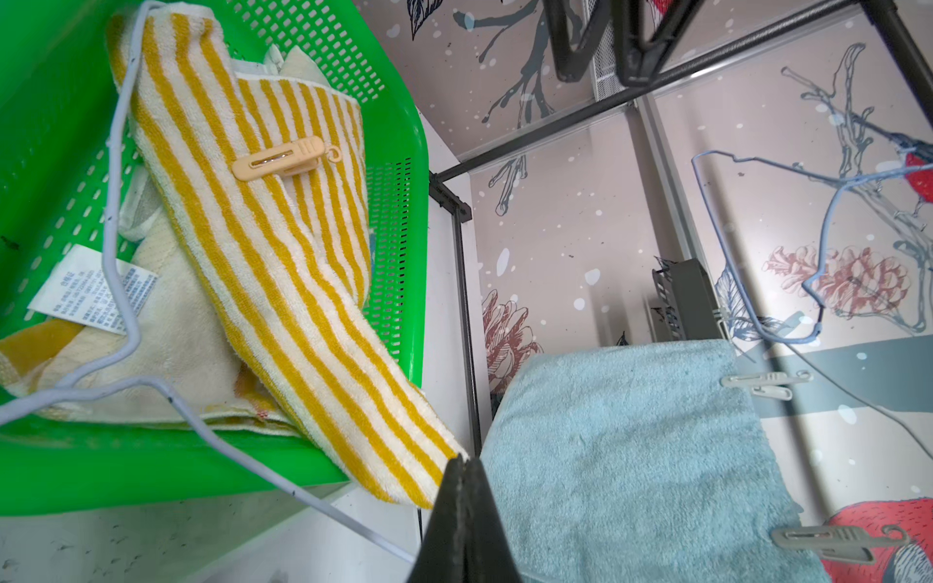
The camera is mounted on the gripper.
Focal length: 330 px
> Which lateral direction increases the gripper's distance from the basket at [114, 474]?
right
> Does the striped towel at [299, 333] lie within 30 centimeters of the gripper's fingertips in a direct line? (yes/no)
yes
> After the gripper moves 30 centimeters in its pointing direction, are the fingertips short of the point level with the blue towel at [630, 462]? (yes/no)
no
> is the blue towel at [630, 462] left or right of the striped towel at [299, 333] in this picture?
right
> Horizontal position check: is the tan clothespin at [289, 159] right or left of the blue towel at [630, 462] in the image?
left
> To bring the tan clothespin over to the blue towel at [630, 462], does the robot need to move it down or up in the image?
down
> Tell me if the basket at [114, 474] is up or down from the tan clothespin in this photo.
down
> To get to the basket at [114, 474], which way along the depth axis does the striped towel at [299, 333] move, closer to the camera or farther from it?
closer
